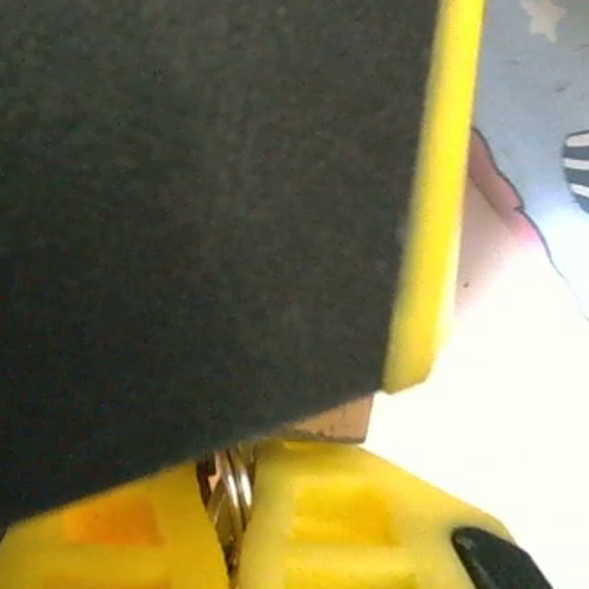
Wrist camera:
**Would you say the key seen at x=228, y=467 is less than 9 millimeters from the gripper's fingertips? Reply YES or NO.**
NO.

